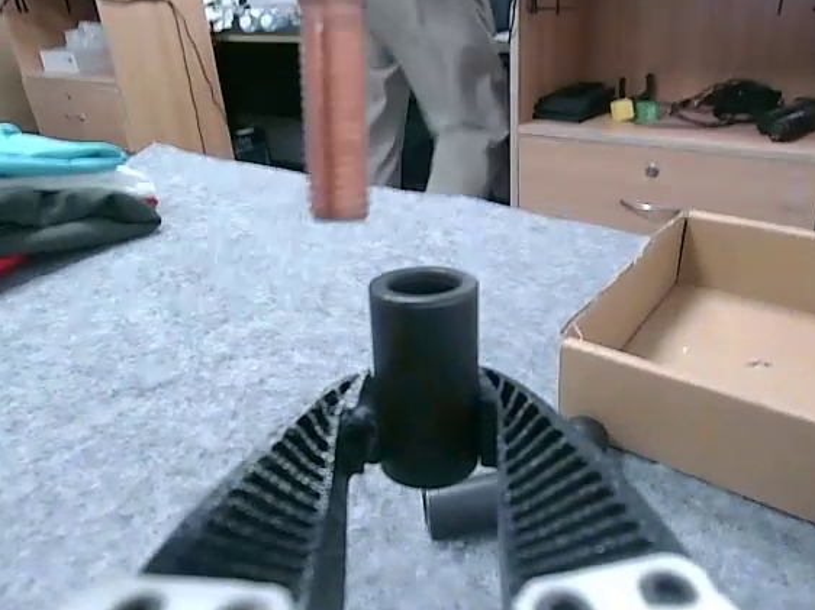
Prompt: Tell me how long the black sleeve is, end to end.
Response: That's around 4 centimetres.

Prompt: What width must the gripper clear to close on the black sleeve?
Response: Approximately 2 centimetres.

